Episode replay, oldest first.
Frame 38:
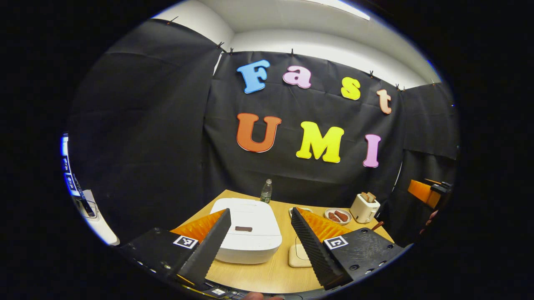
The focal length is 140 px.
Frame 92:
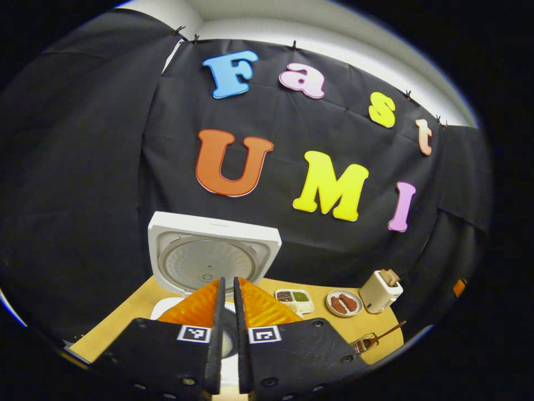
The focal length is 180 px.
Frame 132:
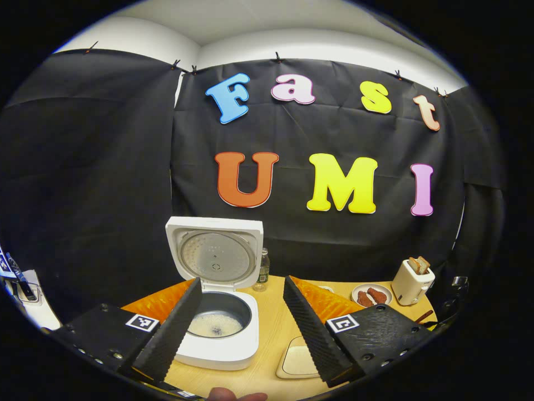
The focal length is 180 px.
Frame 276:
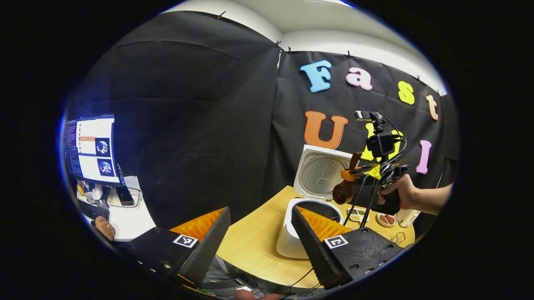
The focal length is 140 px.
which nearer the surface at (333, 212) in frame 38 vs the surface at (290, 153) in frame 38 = surface at (333, 212) in frame 38
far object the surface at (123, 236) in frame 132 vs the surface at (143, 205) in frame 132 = surface at (143, 205) in frame 132
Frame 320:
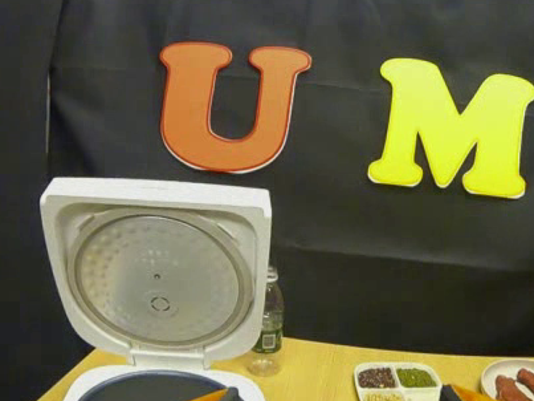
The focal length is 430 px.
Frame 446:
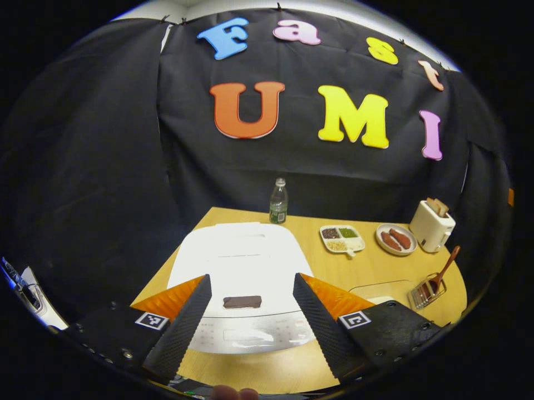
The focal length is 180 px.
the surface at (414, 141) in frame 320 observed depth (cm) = 78
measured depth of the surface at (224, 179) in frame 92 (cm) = 70
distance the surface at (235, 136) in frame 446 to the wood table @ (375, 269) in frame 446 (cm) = 74
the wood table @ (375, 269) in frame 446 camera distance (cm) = 41
